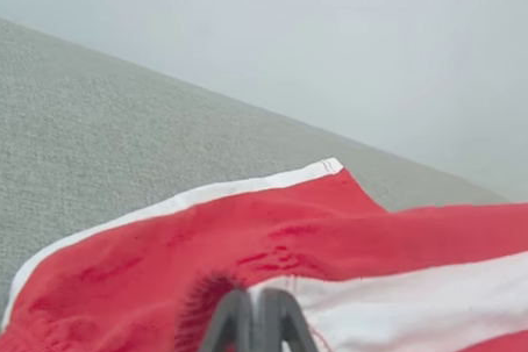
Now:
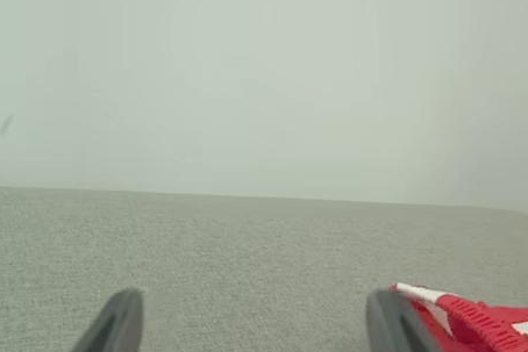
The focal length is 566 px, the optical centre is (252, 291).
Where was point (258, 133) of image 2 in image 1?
[278, 42]
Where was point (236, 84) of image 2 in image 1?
out of view
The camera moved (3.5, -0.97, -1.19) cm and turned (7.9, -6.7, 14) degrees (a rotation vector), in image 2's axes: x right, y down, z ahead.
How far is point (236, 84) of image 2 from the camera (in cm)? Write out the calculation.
In image 1: out of view, so can't triangulate
Depth by eye ≈ 58.6 cm
